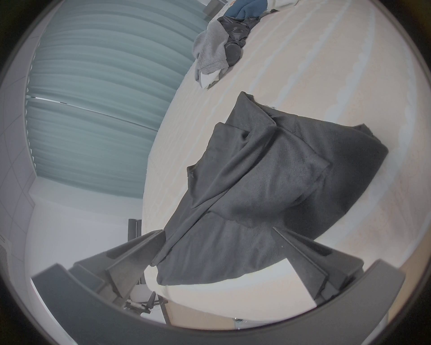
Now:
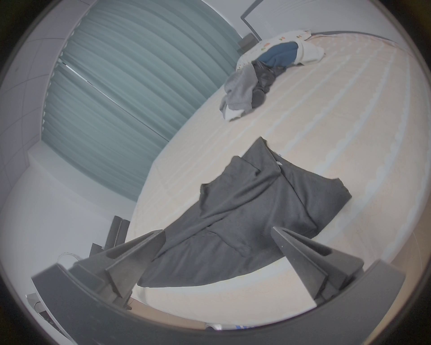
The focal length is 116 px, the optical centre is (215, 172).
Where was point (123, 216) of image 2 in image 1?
[137, 217]
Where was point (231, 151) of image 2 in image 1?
[214, 120]
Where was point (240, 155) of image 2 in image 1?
[224, 121]
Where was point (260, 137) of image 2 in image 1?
[242, 92]
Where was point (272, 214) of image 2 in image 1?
[277, 190]
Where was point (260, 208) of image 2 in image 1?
[260, 183]
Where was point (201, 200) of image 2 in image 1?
[190, 185]
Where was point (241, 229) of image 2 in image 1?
[239, 215]
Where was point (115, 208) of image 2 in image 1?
[128, 212]
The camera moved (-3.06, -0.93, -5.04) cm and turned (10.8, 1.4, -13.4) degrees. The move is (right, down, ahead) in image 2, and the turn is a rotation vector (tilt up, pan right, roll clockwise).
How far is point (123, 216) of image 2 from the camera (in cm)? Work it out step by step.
In image 1: (137, 217)
Lens distortion: too large to triangulate
Depth ≈ 179.9 cm
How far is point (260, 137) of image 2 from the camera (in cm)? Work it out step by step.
In image 1: (242, 92)
Lens distortion: too large to triangulate
Depth ≈ 23.7 cm
